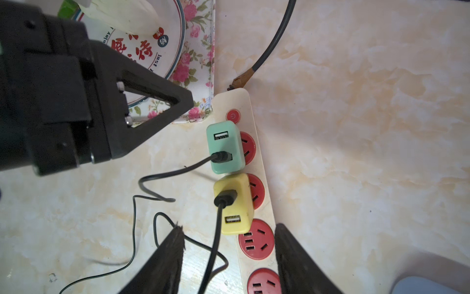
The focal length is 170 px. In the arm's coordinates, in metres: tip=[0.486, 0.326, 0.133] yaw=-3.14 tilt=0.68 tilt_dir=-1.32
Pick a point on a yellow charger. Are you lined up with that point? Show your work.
Yellow charger: pixel (235, 203)
Where the gripper would land if it went straight down: (238, 219)
Gap right in the image ≈ -0.002 m
Gap up in the image ≈ 0.011 m
Image right, in the arm's axes = (cos(yaw), sin(yaw)) = (cos(-3.14), sin(-3.14)) = (-1.000, -0.002)
Image up, in the arm's axes = (-sin(yaw), cos(yaw)) = (0.002, -1.000)
Move = gap right × image right + gap up × image up = -0.002 × (-1.000, -0.002) + 0.011 × (0.002, -1.000) = (0.002, -0.011) m
Target = tip + move = (0.486, 0.326) + (0.002, -0.011) = (0.488, 0.315) m
Distance to move = √(0.002² + (-0.011)²) = 0.011 m
Lined up (within 0.02 m)? 0.011 < 0.02, so yes
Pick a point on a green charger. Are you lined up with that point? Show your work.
Green charger: pixel (225, 148)
Where the gripper would land if it went straight down: (238, 219)
Gap right in the image ≈ -0.011 m
Gap up in the image ≈ 0.053 m
Image right, in the arm's axes = (cos(yaw), sin(yaw)) = (cos(-3.14), sin(-3.14)) = (-1.000, -0.002)
Image up, in the arm's axes = (-sin(yaw), cos(yaw)) = (0.002, -1.000)
Move = gap right × image right + gap up × image up = -0.011 × (-1.000, -0.002) + 0.053 × (0.002, -1.000) = (0.011, -0.053) m
Target = tip + move = (0.486, 0.326) + (0.011, -0.053) = (0.497, 0.273) m
Distance to move = √(0.011² + (-0.053)²) = 0.054 m
Lined up (within 0.02 m)? 0.054 ≥ 0.02, so no
